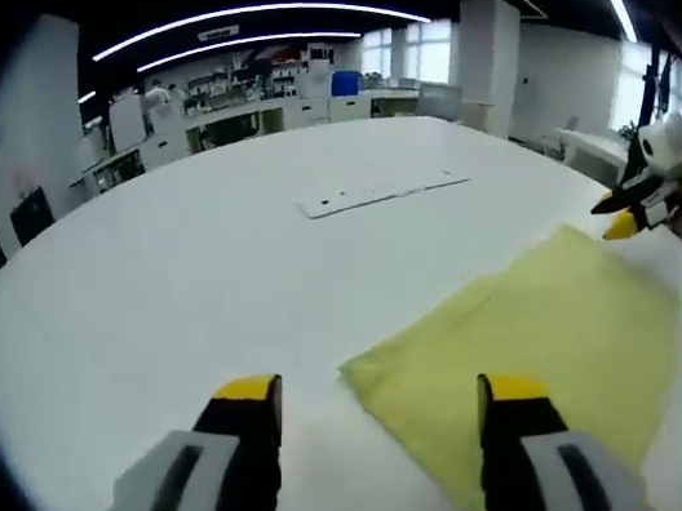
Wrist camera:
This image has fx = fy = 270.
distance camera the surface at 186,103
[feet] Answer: Looks like 12.2 feet.
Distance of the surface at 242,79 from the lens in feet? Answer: 15.1 feet, roughly.
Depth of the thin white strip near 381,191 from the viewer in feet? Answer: I'd say 1.3 feet.
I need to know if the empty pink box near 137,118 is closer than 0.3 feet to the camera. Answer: I'd need a view that shows the empty pink box, and this one doesn't.
